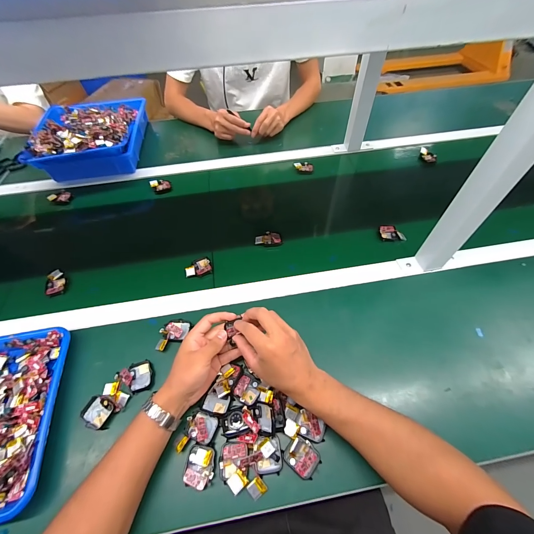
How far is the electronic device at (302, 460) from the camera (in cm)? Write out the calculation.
Edge pixels: (289, 443), (315, 470)
True span ≈ 5.1 cm
Span in pixels = √((315 − 289)² + (470 − 443)²) = 37 px
Focal length ≈ 270 px
Distance from the camera = focal length × true span ÷ span in pixels = 270 × 5.1 ÷ 37 = 37.2 cm
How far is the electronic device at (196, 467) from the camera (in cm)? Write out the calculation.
Edge pixels: (205, 445), (194, 489)
True span ≈ 6.1 cm
Span in pixels = √((205 − 194)² + (489 − 445)²) = 45 px
Distance from the camera = focal length × true span ÷ span in pixels = 270 × 6.1 ÷ 45 = 36.6 cm
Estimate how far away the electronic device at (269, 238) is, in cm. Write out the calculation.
Edge pixels: (254, 240), (282, 240)
True span ≈ 6.2 cm
Span in pixels = 282 − 254 = 28 px
Distance from the camera = focal length × true span ÷ span in pixels = 270 × 6.2 ÷ 28 = 59.8 cm
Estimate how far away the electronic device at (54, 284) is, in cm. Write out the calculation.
Edge pixels: (56, 269), (56, 295)
True span ≈ 5.3 cm
Span in pixels = 295 − 269 = 26 px
Distance from the camera = focal length × true span ÷ span in pixels = 270 × 5.3 ÷ 26 = 55.0 cm
